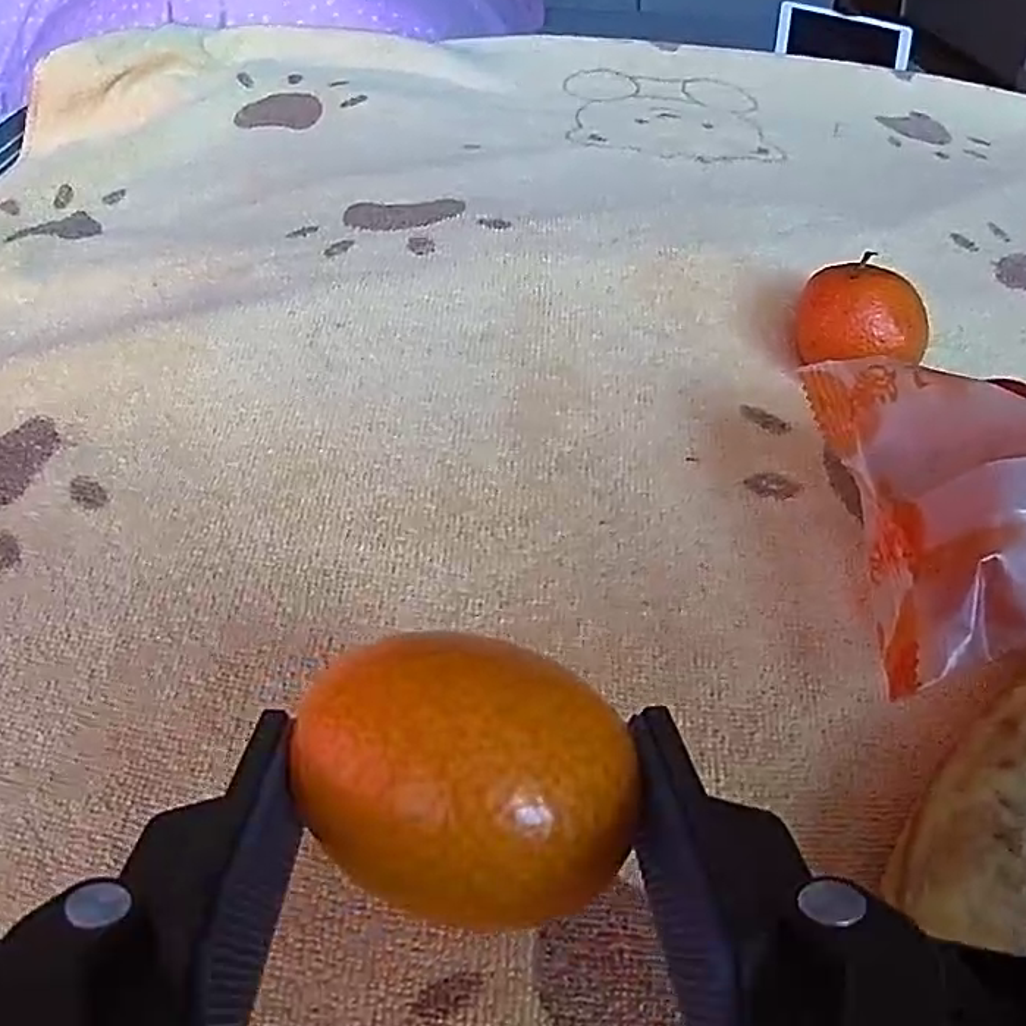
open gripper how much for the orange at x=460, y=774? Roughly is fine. 43 millimetres.
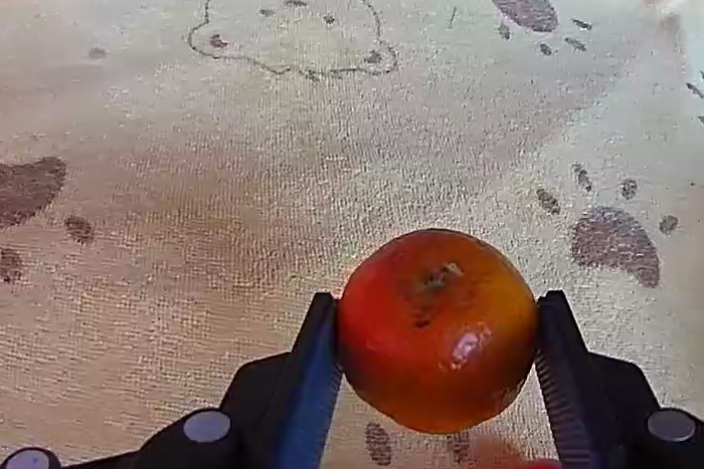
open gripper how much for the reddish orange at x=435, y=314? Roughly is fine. 36 millimetres.
